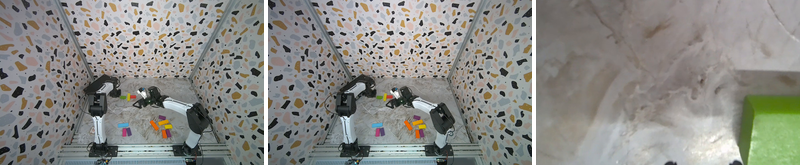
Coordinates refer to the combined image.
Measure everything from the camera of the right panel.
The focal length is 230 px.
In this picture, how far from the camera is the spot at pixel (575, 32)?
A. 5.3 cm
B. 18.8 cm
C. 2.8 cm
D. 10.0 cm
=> D
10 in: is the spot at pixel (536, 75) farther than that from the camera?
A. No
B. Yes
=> A
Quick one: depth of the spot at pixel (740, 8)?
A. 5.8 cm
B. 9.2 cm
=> B
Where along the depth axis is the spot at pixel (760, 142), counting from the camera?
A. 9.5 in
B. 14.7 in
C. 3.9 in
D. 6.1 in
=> C
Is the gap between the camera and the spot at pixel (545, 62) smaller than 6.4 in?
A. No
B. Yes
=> B
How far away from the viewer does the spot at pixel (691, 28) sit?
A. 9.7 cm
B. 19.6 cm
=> A
